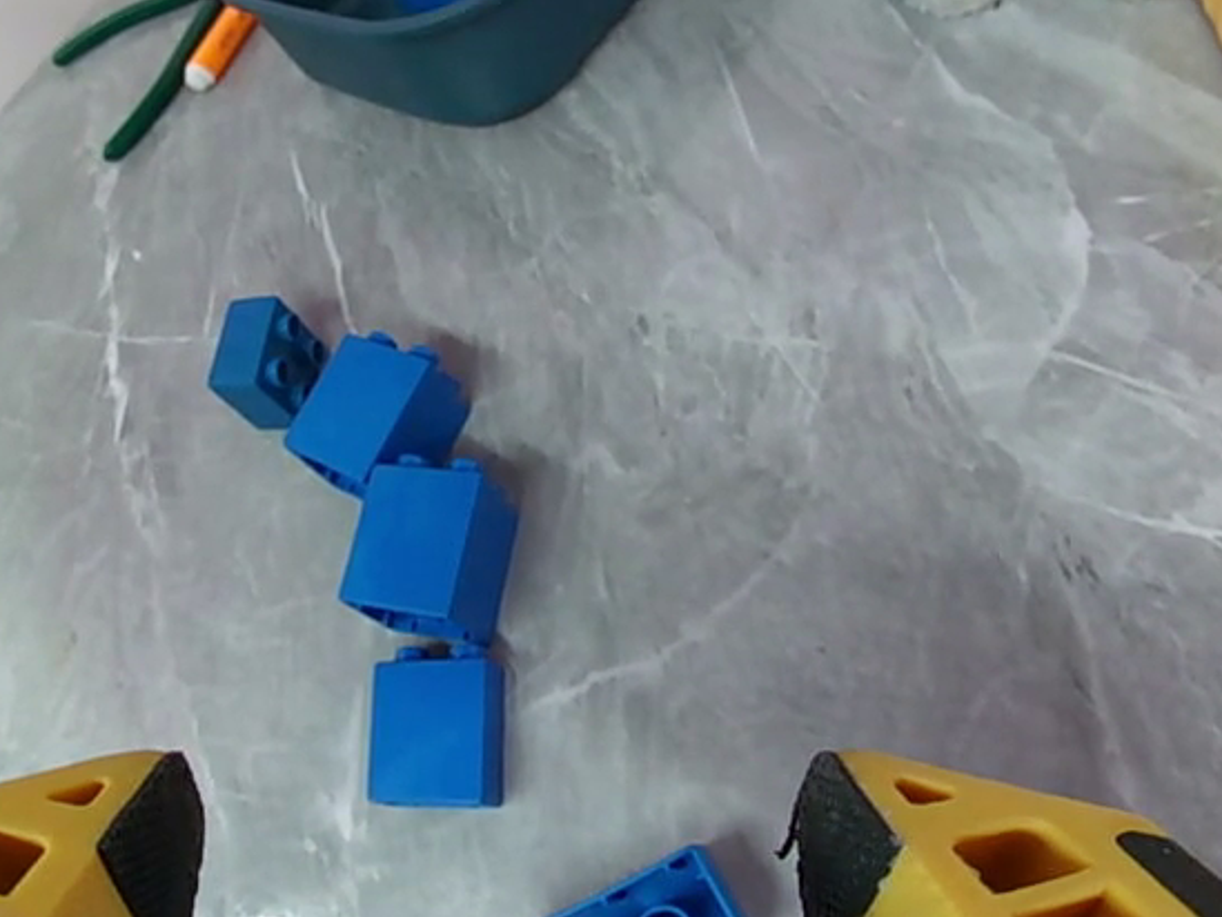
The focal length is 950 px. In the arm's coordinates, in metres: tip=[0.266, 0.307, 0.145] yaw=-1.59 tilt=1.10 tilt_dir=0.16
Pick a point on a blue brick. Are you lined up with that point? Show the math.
Blue brick: at (437, 702)
Going straight down, the gripper lands at: (677, 841)
Offset right in the picture ~ -0.059 m
Offset up in the picture ~ 0.040 m
Picture right, in the arm's axes = (cos(yaw), sin(yaw)) = (cos(-1.59), sin(-1.59)) = (-0.019, -1.000)
Picture up, in the arm's axes = (-sin(yaw), cos(yaw)) = (1.000, -0.019)
Move = offset right * picture right + offset up * picture up = -0.059 * (-0.019, -1.000) + 0.040 * (1.000, -0.019) = (0.041, 0.058) m
Goal = tip + move = (0.266, 0.307) + (0.041, 0.058) = (0.307, 0.365) m
Length of the move = sqrt(0.041**2 + 0.058**2) = 0.071 m
Lined up (within 0.02 m)? 0.071 >= 0.02, so no
